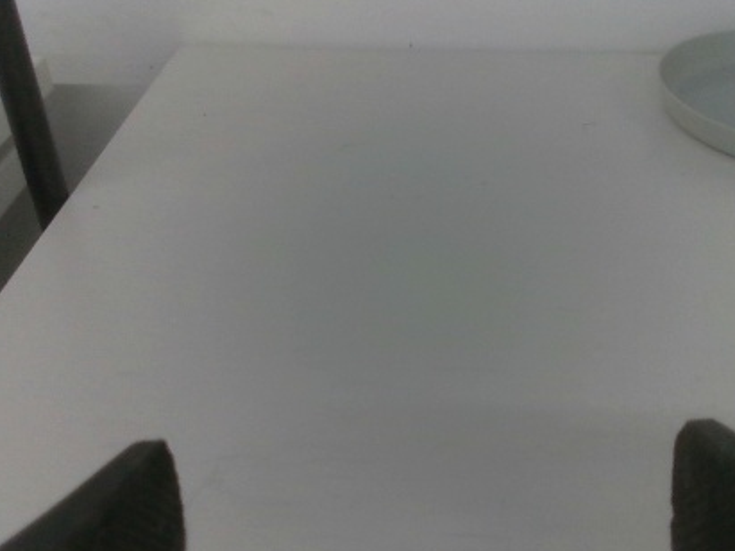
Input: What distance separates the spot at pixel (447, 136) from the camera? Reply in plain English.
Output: Roughly 49.1 cm from the viewpoint.
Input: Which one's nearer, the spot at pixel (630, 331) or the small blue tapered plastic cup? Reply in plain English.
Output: I can't tell, because I don't see any small blue tapered plastic cup.
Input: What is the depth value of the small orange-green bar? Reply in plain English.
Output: I can't see the small orange-green bar here.
